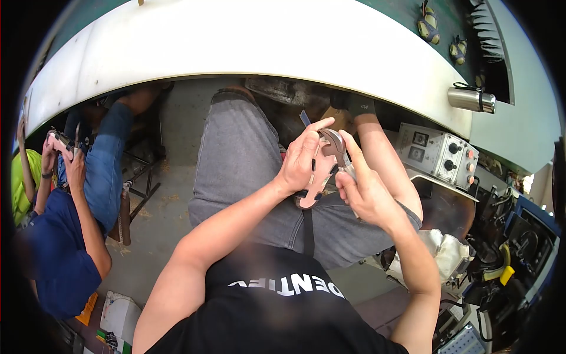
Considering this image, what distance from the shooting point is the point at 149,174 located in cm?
76.0

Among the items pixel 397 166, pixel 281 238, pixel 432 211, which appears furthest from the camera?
pixel 432 211

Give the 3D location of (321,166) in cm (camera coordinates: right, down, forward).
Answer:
(5.7, -2.8, 32.5)

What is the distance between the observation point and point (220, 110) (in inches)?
13.74

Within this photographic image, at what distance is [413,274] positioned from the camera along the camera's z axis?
0.26 m

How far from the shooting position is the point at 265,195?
309 mm

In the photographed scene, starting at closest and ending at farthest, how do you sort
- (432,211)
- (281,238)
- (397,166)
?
(281,238) → (397,166) → (432,211)

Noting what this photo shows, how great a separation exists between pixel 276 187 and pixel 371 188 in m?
0.16

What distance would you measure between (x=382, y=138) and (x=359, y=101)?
0.14 metres

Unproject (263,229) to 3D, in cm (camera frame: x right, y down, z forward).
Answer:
(-5.4, 9.7, 36.4)

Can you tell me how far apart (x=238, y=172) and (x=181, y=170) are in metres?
0.87

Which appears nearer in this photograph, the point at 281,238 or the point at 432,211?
the point at 281,238

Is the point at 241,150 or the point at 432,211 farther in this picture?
the point at 432,211

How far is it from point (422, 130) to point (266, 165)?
27.10 inches

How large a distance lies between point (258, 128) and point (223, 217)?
0.20 m

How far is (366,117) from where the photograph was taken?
0.50 meters

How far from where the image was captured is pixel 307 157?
0.29m

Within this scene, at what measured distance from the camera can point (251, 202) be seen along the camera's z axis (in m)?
0.31

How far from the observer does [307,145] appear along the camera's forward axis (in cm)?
28.9

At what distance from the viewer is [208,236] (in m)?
0.28

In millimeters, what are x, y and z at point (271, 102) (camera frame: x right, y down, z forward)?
(-109, -463, 984)

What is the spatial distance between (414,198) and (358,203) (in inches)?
10.51
